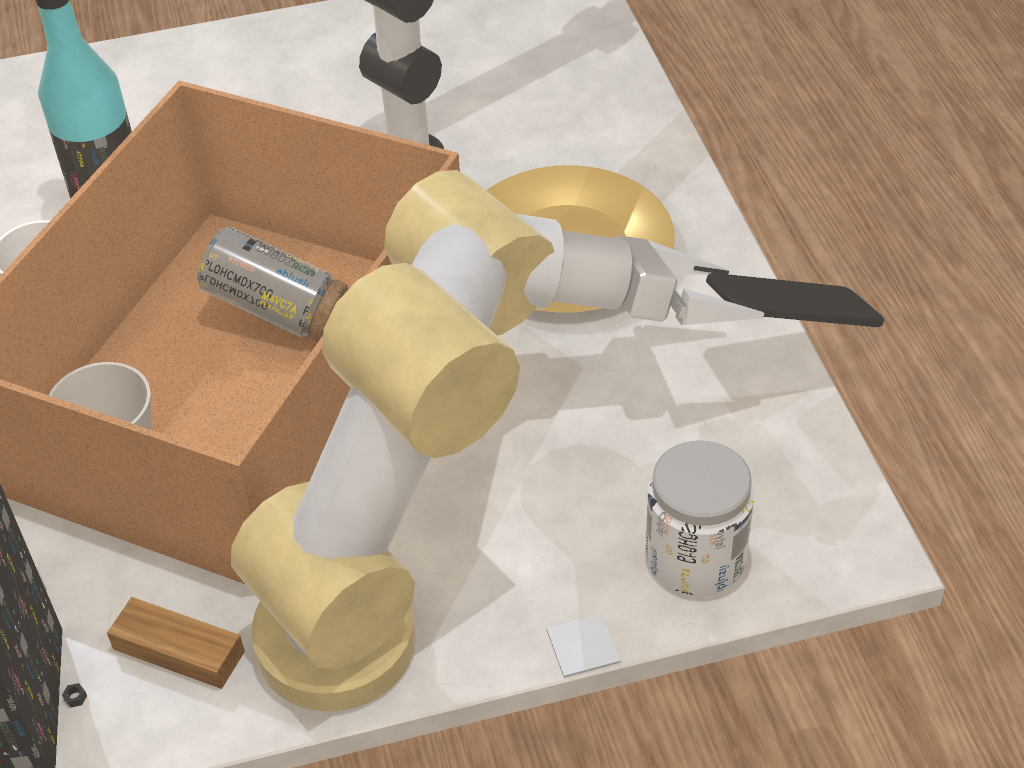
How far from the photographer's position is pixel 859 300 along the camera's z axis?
1486mm

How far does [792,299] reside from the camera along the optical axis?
1.44 meters

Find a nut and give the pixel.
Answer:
(72,690)

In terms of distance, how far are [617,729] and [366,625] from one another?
1.17 metres

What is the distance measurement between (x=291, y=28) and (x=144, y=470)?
778mm

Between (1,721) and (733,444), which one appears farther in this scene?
(733,444)

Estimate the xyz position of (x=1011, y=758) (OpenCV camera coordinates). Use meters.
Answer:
(0.705, 0.528, 2.293)

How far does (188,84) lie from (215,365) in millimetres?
275

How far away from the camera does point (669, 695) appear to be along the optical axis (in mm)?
2380

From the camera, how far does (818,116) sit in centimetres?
326.2

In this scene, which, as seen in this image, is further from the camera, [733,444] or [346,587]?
[733,444]

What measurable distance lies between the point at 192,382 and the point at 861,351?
5.182ft

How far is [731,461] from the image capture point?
4.308 feet

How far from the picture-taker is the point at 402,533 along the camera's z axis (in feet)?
4.63

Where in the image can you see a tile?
[583, 645]

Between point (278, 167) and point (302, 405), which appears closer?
point (302, 405)

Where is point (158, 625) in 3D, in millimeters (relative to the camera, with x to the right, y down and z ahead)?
(-288, 197, 1327)

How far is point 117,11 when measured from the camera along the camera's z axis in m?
3.59

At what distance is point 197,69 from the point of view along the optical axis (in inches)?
73.67
